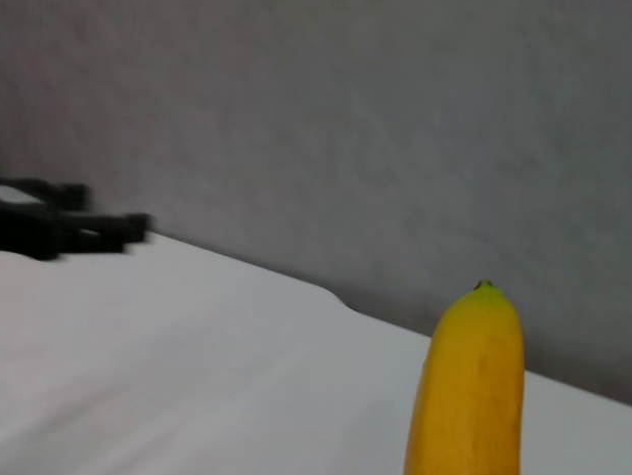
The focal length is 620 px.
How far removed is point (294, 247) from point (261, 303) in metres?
0.078

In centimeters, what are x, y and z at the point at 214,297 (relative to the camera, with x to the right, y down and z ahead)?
(-11.0, 6.5, 67.2)

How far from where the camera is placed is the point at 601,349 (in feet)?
1.803

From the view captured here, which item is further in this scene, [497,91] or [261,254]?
[261,254]

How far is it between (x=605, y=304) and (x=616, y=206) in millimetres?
91

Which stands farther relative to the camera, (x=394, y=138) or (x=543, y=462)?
(x=394, y=138)

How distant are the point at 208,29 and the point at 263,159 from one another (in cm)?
14.2

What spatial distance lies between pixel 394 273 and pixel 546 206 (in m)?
0.174

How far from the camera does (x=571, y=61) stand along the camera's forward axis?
1.558ft

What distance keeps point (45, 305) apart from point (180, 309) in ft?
0.449

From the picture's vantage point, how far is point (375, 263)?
64.9 cm

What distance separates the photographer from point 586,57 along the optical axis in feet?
1.534

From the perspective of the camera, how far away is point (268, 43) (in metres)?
0.609

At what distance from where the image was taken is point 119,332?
1.986ft

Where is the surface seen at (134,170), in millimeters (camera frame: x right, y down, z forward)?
(-228, -84, 784)

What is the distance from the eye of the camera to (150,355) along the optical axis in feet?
1.877

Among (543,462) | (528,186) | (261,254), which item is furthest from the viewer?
(261,254)

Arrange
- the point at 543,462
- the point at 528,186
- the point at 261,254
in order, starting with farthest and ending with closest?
the point at 261,254 → the point at 528,186 → the point at 543,462

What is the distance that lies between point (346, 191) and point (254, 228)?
14.0cm

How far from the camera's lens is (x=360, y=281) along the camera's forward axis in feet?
2.192

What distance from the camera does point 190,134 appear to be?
0.712m

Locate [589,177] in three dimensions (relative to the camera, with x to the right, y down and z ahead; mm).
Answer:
(220, -48, 499)

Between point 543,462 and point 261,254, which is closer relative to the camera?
point 543,462
